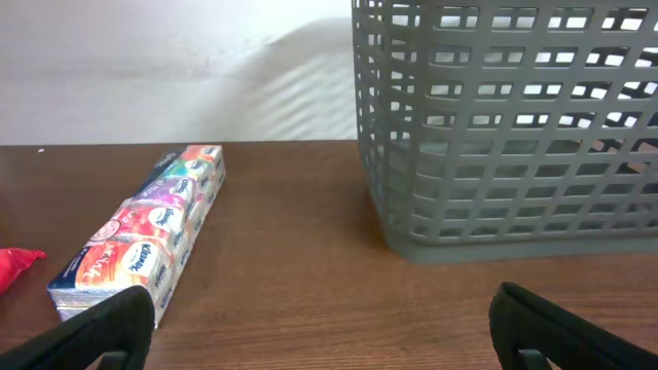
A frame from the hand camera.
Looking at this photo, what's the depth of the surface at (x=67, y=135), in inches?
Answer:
approximately 23 in
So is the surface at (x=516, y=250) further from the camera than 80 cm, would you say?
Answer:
no
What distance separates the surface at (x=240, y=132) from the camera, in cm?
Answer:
approximately 61 cm
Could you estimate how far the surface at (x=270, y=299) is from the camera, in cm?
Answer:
approximately 31 cm
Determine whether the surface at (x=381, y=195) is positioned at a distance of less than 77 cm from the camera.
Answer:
yes
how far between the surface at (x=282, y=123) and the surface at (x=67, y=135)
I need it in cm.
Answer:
approximately 38 cm
